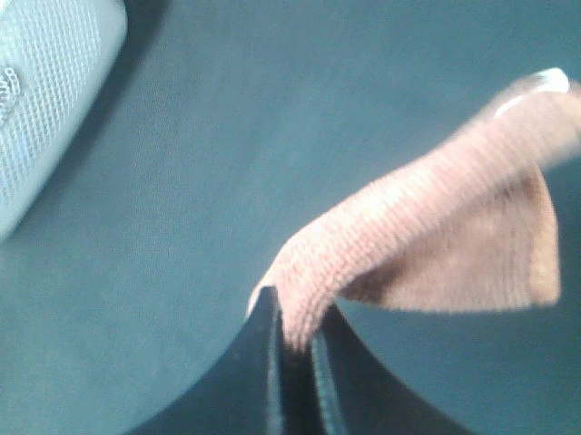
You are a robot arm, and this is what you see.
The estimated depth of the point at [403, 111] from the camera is 471 mm.
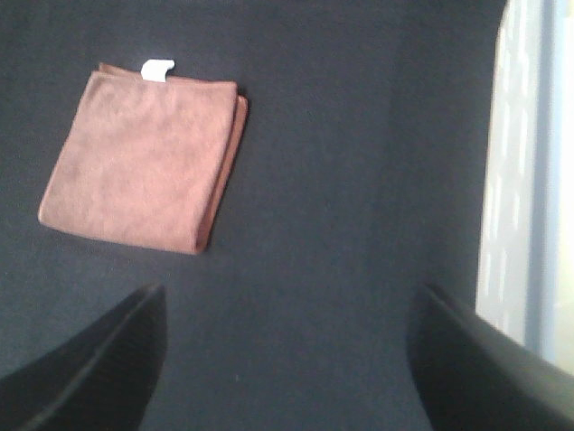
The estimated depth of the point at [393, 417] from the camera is 359 mm.
